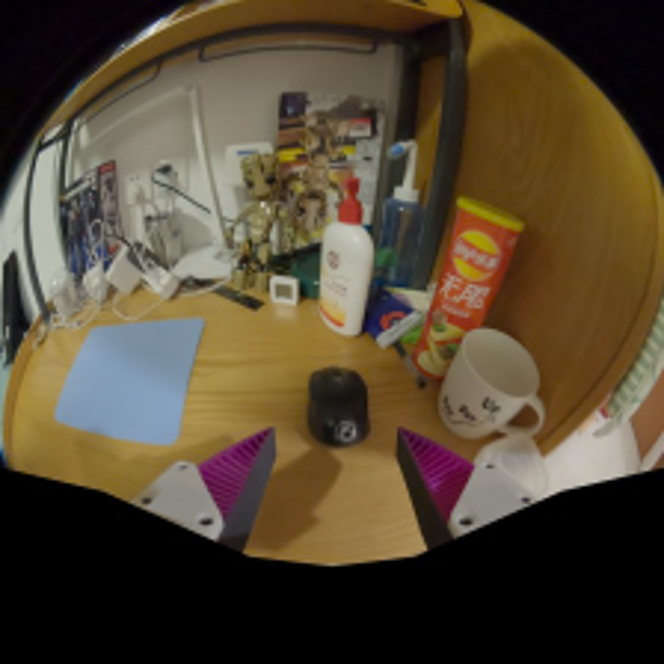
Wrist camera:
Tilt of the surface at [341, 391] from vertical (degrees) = 82
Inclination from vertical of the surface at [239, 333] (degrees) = 90
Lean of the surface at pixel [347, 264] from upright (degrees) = 1
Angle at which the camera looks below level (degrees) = 40
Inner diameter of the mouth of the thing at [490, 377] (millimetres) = 87
